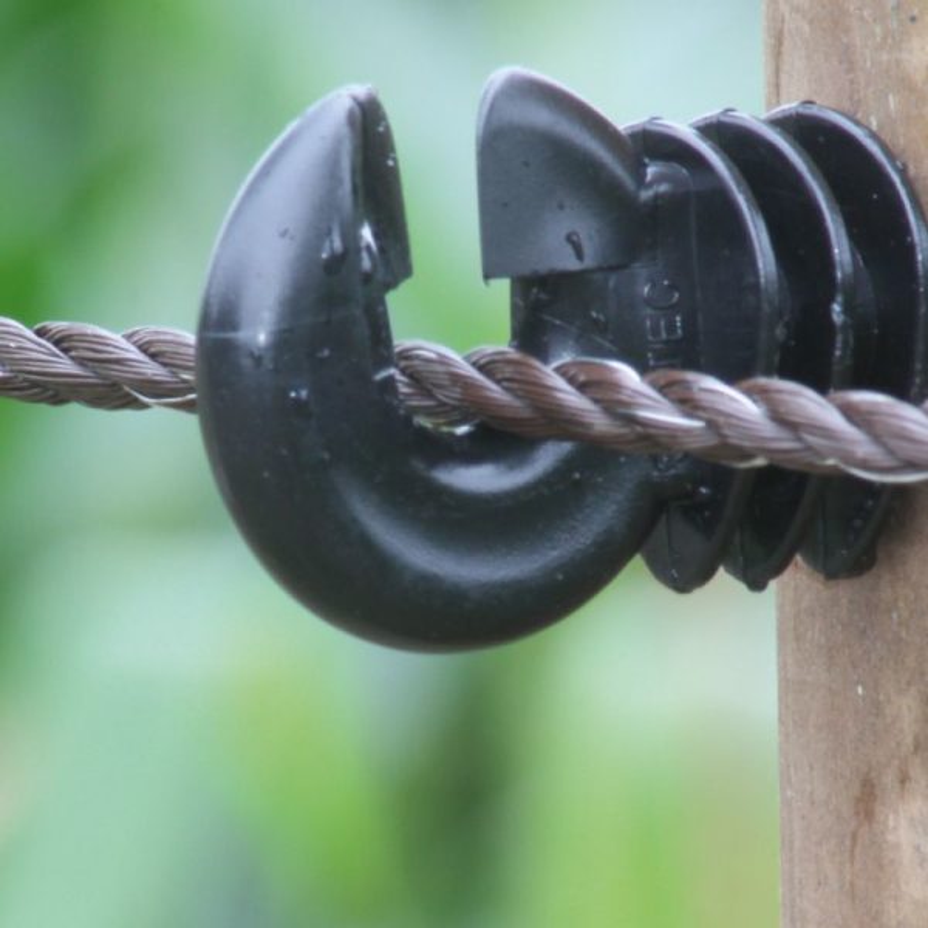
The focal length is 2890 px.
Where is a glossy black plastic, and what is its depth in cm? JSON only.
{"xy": [354, 436], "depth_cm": 20.9}
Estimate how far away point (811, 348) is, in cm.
21.8
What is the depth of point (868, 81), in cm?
22.6
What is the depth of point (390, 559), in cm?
21.1
